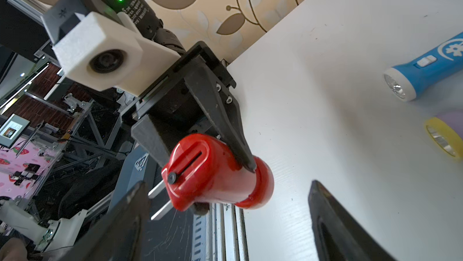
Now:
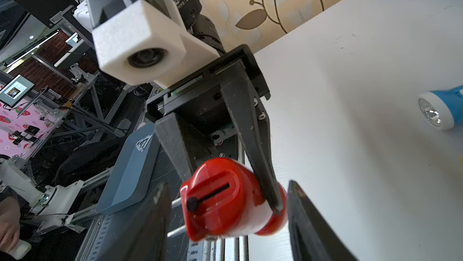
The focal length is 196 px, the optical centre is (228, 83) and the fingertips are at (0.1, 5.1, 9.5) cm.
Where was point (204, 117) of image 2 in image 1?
[178, 114]
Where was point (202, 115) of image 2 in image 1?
[175, 113]
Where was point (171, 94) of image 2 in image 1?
[142, 100]
